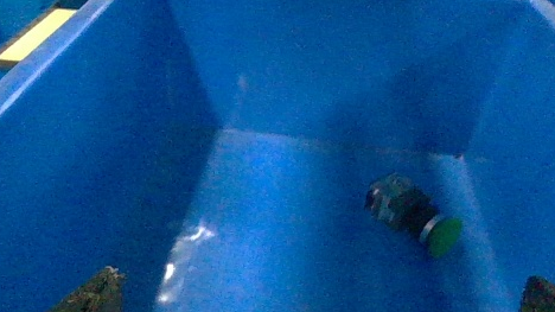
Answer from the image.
> Estimate the camera's range to the green button @ (416, 214).
Options: 167 millimeters | 109 millimeters | 391 millimeters | 255 millimeters
391 millimeters
> How far is the green button @ (416, 214) displaced sideways from the gripper fingers?
Options: 104 millimeters to the left | 104 millimeters to the right
104 millimeters to the right
